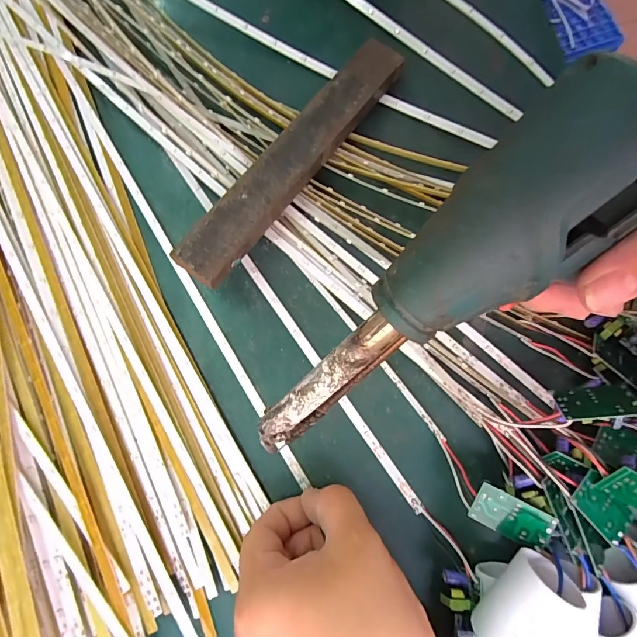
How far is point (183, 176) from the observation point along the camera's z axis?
0.892ft

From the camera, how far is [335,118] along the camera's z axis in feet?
0.82

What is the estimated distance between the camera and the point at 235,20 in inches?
11.25

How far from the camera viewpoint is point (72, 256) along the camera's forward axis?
257 mm

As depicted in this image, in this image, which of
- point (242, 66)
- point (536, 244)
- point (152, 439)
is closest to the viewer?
point (536, 244)

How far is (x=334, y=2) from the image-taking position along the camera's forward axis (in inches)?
11.61

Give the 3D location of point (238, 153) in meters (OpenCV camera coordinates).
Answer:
(-0.054, -0.111, 0.262)

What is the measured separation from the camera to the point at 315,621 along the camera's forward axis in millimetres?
153

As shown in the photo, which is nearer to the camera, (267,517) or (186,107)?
(267,517)

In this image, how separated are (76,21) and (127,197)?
0.14m

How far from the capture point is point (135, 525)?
0.22m

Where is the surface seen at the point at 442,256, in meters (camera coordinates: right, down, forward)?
(0.036, -0.018, 0.114)

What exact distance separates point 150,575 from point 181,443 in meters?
0.07

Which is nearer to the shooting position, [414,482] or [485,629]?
[485,629]

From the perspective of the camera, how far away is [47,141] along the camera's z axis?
27.4 centimetres

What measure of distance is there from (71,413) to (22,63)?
0.851 ft

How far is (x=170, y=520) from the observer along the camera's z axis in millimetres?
224

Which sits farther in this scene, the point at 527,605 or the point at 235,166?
the point at 235,166

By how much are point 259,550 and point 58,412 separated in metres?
0.15

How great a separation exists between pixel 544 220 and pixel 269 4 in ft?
1.03

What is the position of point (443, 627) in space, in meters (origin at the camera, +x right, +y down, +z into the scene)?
(0.068, 0.167, 0.209)

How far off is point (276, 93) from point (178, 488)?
29.4cm

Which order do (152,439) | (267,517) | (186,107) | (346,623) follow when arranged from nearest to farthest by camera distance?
(346,623) → (267,517) → (152,439) → (186,107)
